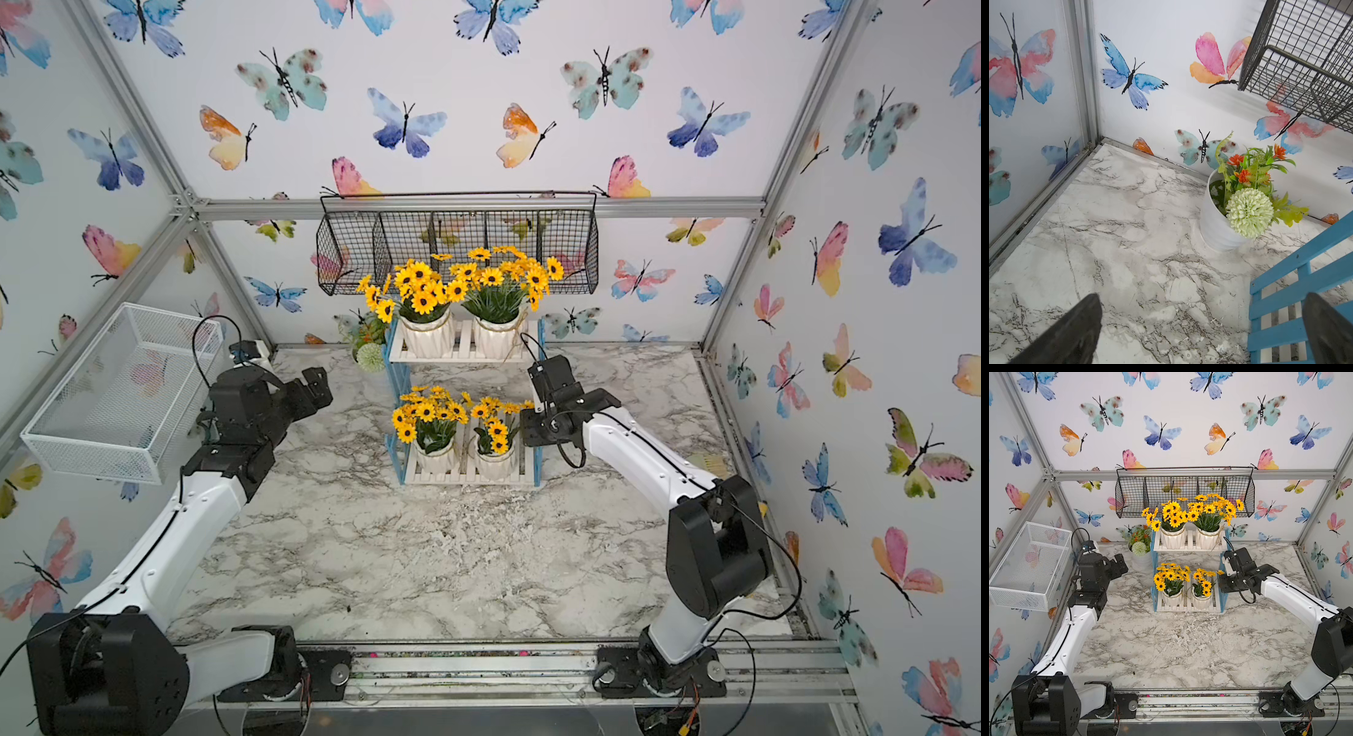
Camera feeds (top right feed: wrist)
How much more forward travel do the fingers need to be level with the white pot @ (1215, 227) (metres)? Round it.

0.22

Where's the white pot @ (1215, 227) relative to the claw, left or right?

right

